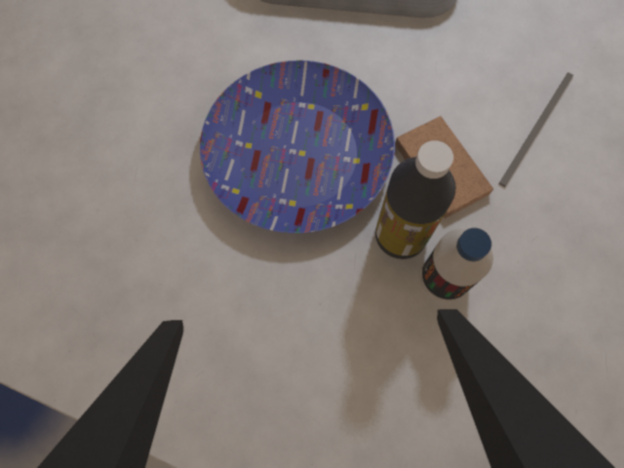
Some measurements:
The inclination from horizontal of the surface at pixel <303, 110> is 0°.
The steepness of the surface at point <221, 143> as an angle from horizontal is 32°.
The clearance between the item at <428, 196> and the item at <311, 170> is 0.6 inches.
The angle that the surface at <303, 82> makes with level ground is 32°.
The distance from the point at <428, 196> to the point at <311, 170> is 8.6 inches.
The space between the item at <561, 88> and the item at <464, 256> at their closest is 4.6 inches.
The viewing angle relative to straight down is 19°.
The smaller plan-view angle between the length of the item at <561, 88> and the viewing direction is 37°.
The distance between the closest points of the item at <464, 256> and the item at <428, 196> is 0.5 inches.
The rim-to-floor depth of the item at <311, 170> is 1.2 inches.
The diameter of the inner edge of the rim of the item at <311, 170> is 9.3 inches.
